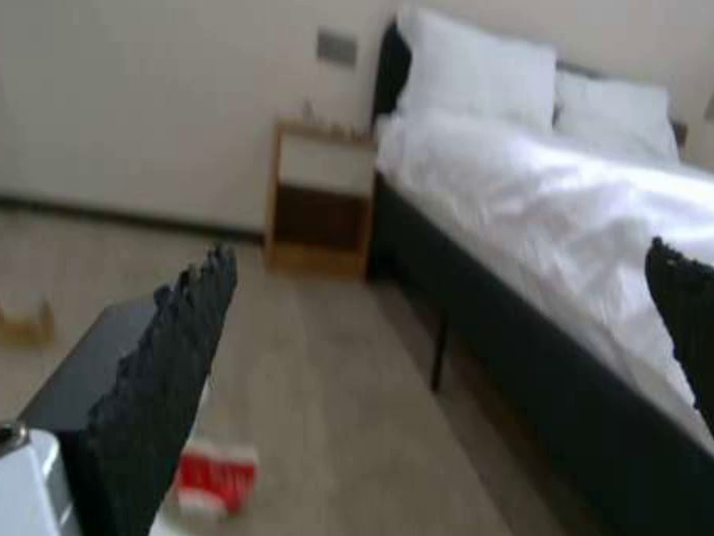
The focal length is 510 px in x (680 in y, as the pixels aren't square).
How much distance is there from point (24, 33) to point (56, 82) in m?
0.156

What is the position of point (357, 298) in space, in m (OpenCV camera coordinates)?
(0.007, 0.088, 1.938)

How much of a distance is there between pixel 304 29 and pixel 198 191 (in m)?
0.683

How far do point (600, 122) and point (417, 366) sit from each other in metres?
1.393

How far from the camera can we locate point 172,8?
6.772 feet

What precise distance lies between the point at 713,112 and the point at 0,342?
9.802ft

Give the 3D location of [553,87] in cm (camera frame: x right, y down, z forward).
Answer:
(86.9, -59.6, 216.0)

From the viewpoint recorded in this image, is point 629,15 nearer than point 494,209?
No

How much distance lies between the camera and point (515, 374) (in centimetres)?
110.7

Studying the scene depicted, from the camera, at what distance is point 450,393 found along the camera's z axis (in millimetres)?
1432

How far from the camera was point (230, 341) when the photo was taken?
148.0cm

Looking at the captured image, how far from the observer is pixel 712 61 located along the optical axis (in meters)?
2.572

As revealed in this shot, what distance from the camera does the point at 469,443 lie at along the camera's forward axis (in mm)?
1228

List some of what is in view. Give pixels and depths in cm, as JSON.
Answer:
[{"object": "carton", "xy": [216, 480], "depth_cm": 90.8}, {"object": "cardboard", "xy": [10, 319], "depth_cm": 125.4}]

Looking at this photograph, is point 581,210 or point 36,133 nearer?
point 581,210

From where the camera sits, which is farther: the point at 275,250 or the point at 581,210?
the point at 275,250

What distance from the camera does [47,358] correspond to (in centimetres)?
125.4

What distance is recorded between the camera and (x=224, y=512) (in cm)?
91.1
